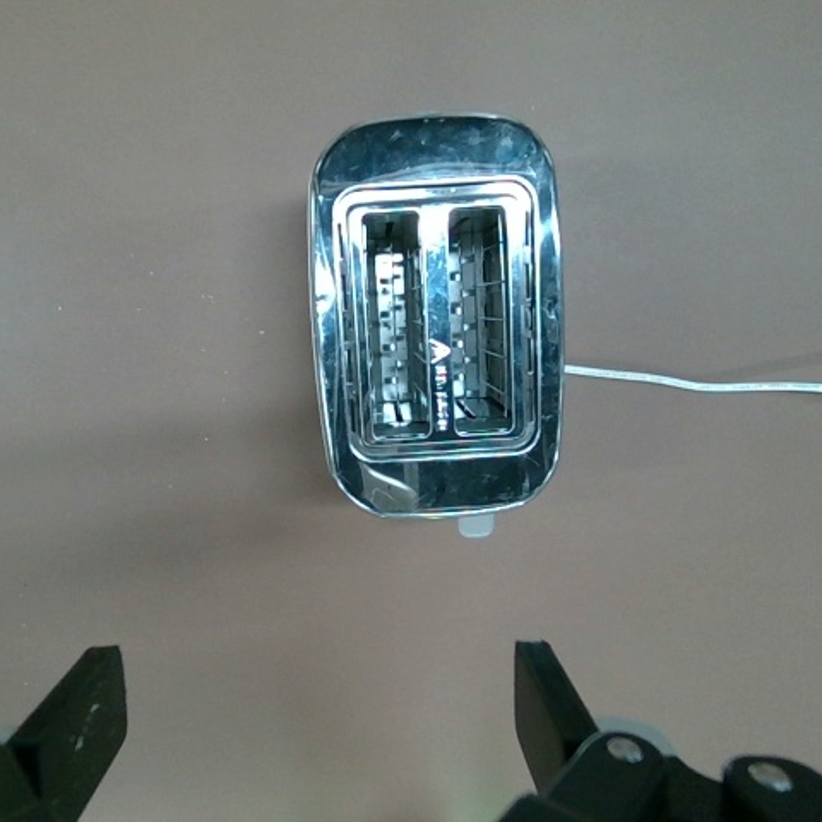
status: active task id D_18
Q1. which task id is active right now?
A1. the active task id is D_18.

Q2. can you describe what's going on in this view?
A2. a shiny two-slot toaster sits on a plain brownish-grey surface, seen from above, with both slots empty. a white cord runs off to the right. the dark gripper fingers show at the bottom left and bottom right.

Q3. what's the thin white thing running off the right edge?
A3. it's a power cord.

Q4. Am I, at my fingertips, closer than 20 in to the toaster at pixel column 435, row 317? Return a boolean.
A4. True

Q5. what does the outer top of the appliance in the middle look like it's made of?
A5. shiny, polished metal

